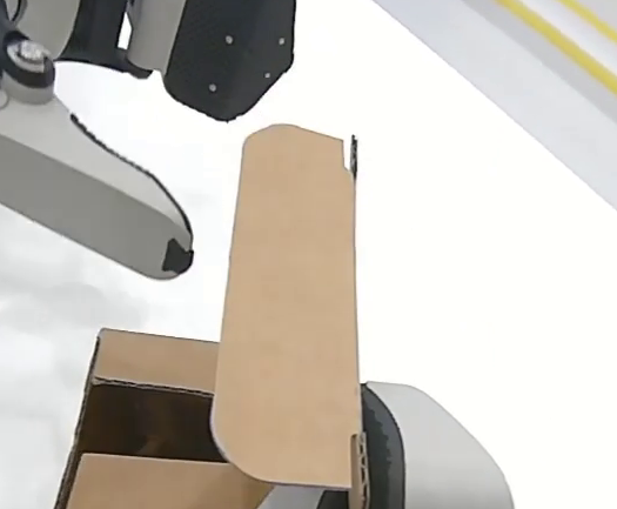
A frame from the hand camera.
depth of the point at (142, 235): 137 mm
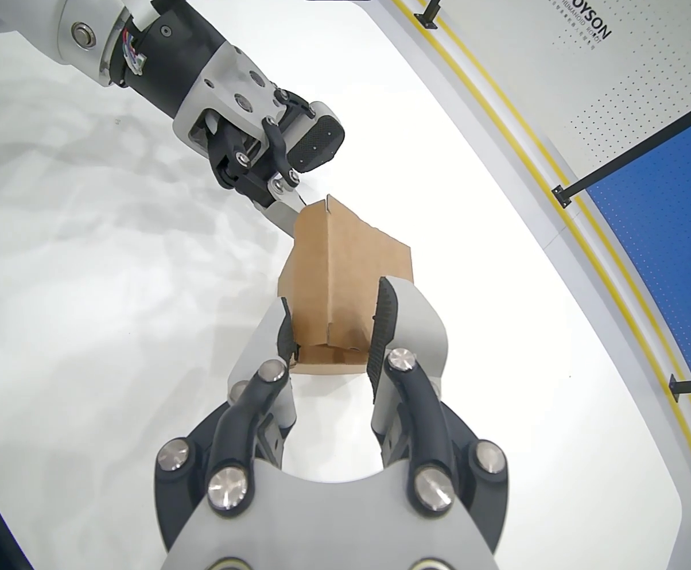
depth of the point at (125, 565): 155 mm
